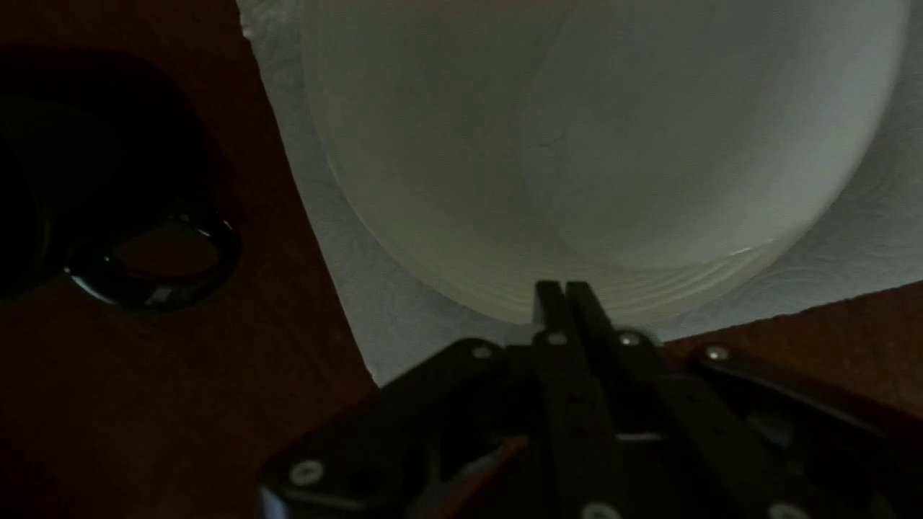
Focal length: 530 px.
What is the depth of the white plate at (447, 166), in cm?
21.1
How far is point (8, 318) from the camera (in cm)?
28.5
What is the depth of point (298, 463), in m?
0.086
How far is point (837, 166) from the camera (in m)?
0.208
